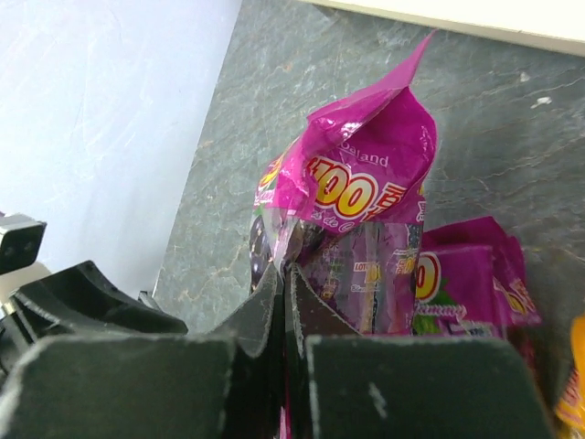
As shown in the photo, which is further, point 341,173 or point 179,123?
point 179,123

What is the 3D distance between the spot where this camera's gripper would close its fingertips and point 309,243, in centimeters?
1.8

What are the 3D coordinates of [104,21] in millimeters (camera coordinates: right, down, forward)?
(-341, -364, 648)

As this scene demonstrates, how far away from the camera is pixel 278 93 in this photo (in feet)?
1.683

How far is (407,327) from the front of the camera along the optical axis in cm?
16.9

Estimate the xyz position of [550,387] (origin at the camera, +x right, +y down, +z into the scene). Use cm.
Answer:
(14.6, 9.4, 19.9)

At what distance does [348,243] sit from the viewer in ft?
0.501

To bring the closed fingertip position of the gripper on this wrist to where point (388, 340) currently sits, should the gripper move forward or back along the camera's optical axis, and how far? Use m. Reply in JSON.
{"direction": "back", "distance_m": 0.115}

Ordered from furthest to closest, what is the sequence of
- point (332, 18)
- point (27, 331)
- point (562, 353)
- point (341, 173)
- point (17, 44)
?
point (17, 44) > point (332, 18) > point (27, 331) > point (562, 353) > point (341, 173)

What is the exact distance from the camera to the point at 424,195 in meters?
0.290

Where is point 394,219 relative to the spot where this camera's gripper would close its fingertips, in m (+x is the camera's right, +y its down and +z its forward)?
(0.049, -0.021, 0.012)

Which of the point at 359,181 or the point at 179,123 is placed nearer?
the point at 359,181

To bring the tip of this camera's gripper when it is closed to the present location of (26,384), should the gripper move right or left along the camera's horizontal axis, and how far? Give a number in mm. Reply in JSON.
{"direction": "left", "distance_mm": 22}

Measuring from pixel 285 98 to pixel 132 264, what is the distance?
0.487m

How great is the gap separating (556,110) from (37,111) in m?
0.730

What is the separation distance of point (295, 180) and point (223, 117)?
1.827ft

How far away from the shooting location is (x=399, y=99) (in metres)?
0.154

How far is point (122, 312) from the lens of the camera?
0.320 meters

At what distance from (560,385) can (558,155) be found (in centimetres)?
13.7

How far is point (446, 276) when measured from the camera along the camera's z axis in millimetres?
204

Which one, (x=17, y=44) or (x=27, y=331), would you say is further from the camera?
(x=17, y=44)

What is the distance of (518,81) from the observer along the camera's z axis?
9.94 inches

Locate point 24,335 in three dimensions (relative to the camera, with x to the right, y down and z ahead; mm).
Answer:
(-206, 89, 273)

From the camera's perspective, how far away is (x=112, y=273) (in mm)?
727

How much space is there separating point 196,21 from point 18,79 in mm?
349

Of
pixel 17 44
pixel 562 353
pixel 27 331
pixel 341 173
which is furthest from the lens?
pixel 17 44

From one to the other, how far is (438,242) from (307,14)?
16.55 inches
